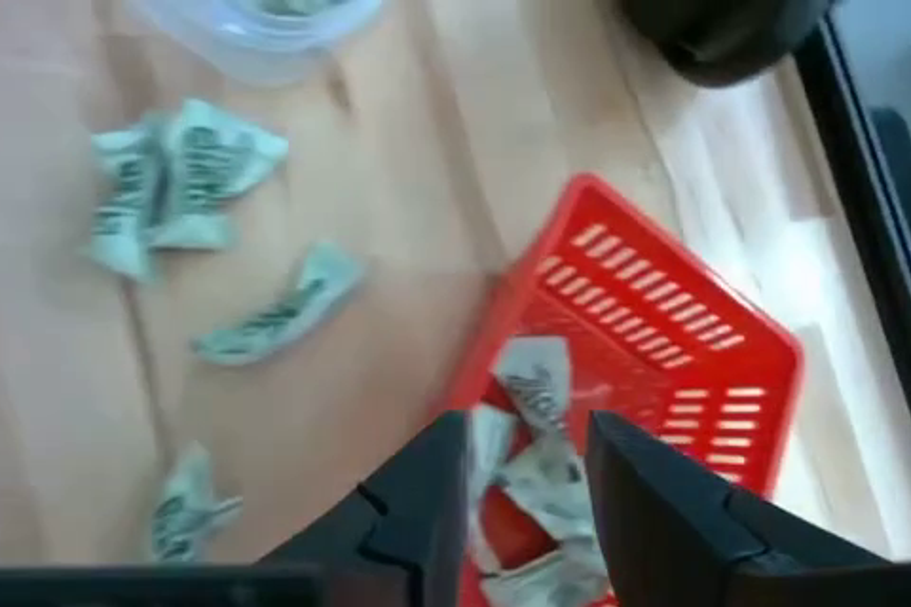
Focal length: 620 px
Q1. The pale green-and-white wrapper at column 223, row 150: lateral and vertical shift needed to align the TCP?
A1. left: 0.092 metres, up: 0.042 metres

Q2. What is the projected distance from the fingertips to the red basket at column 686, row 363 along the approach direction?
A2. about 0.137 metres

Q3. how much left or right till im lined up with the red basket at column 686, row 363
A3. right: 0.072 metres

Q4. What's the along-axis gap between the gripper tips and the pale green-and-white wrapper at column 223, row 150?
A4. about 0.106 metres

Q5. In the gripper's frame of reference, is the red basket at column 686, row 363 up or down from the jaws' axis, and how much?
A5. down: 0.043 metres

